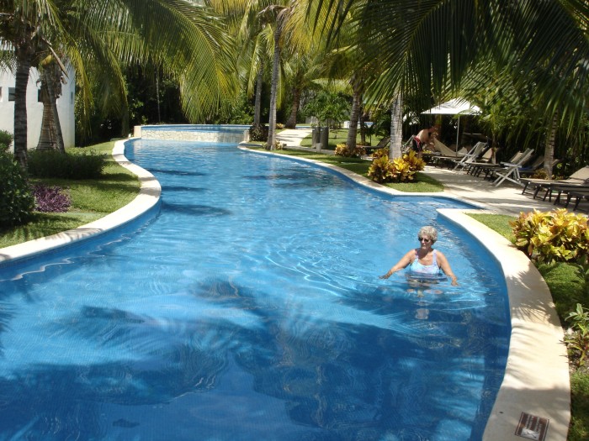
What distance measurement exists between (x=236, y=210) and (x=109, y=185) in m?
2.80

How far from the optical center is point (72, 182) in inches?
541

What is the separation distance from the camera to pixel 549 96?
16.1 ft

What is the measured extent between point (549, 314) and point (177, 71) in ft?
24.3

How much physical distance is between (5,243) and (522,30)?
6541mm

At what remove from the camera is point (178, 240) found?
10.4m

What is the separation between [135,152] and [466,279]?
20898 millimetres

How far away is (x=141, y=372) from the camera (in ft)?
17.8

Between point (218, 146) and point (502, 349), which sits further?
point (218, 146)

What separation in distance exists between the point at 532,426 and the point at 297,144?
29790 millimetres

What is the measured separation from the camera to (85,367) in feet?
17.9

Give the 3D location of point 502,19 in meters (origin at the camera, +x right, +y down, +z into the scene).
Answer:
(1.55, -1.49, 4.93)

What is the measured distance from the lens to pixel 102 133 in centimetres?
3397

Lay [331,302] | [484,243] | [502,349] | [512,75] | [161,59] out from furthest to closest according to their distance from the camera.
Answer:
[161,59] → [484,243] → [331,302] → [502,349] → [512,75]

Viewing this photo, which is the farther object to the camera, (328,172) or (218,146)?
(218,146)

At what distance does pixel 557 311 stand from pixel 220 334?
315cm

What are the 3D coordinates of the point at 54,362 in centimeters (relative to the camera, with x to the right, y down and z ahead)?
(-201, 119, 555)

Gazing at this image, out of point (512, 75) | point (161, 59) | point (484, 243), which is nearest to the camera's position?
point (512, 75)

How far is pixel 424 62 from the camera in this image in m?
5.04

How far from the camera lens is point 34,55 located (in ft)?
43.1

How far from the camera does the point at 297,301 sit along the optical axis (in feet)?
25.2

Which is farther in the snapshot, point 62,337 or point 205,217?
point 205,217

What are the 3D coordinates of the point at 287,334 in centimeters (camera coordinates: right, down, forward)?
(-7, 112, 652)
